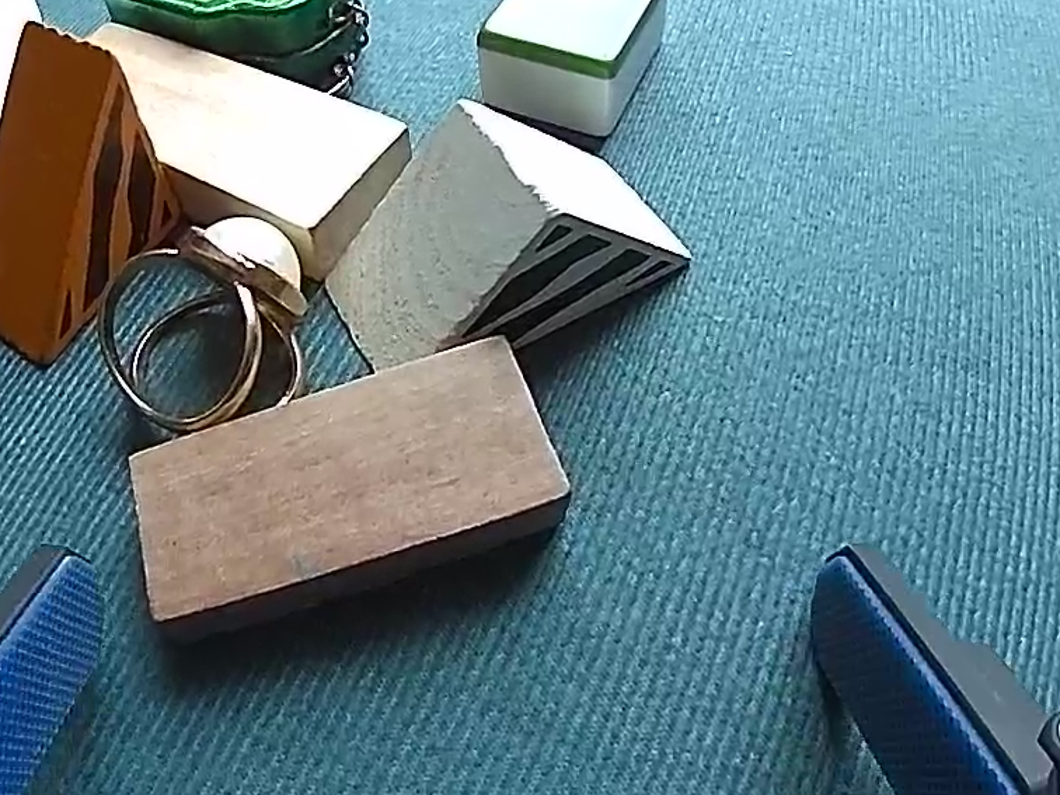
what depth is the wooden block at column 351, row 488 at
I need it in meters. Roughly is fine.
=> 0.12
